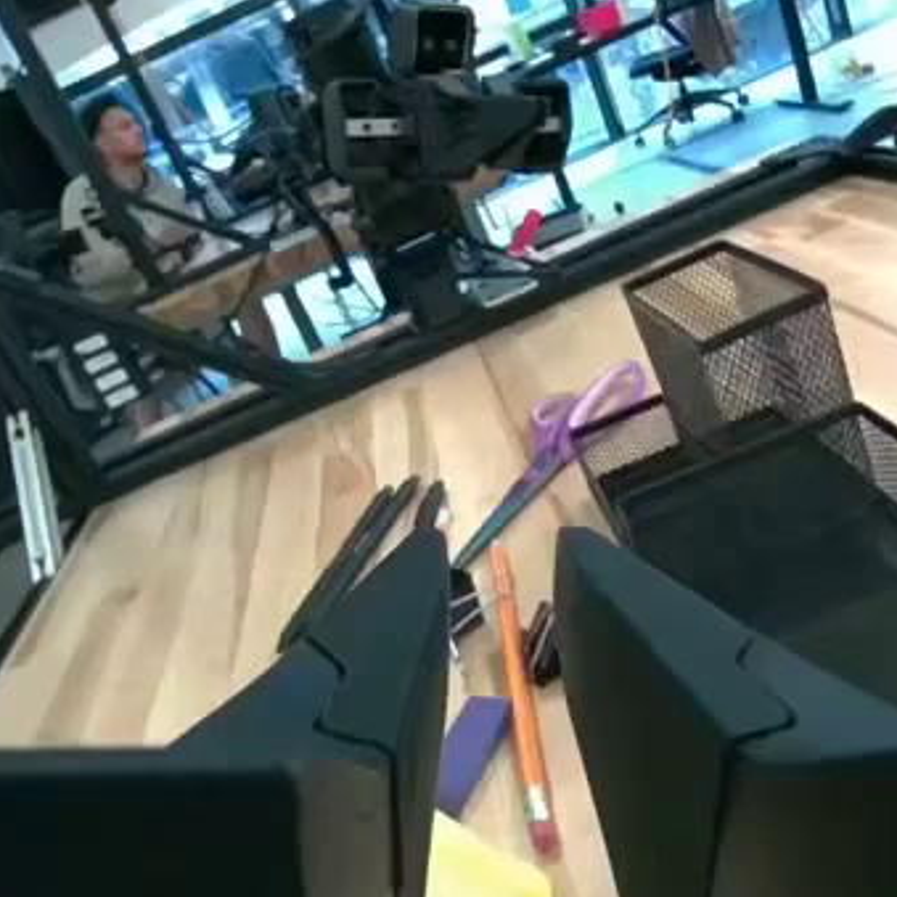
Is there more horizontal room between the scissors at (586,411) and the left edge of the photo than between it and the right edge? yes
Which thirds line would the organizer at (811,496) have to cross the centre of the frame to reach: left or right? left
